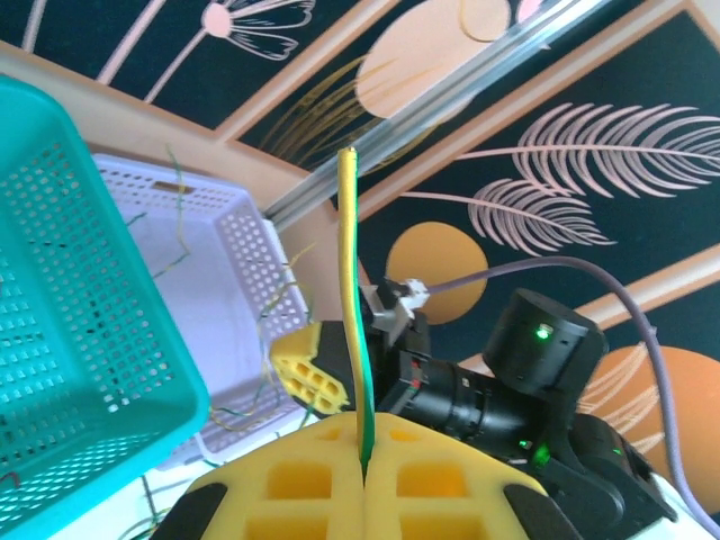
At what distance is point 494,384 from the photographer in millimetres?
323

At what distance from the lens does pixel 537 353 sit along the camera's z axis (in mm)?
296

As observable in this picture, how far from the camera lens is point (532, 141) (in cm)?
70.1

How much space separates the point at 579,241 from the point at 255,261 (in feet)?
1.603

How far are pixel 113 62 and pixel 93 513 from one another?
432mm

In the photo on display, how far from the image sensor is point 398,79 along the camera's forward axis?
2.268ft

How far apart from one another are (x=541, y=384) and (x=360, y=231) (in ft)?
1.883

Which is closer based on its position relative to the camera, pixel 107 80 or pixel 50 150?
pixel 50 150

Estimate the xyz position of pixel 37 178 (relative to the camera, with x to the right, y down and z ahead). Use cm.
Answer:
(-30.5, -9.0, 41.9)

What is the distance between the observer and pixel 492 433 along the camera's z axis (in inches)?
12.07

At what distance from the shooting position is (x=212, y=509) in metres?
0.059

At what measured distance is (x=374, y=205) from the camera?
32.60 inches

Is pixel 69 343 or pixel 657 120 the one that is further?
pixel 657 120

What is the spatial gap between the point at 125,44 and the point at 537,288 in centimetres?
62.6

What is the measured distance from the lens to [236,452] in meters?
0.418

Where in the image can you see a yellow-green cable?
(353, 293)

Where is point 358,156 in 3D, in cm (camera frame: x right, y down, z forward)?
(0.1, -21.3, 81.9)
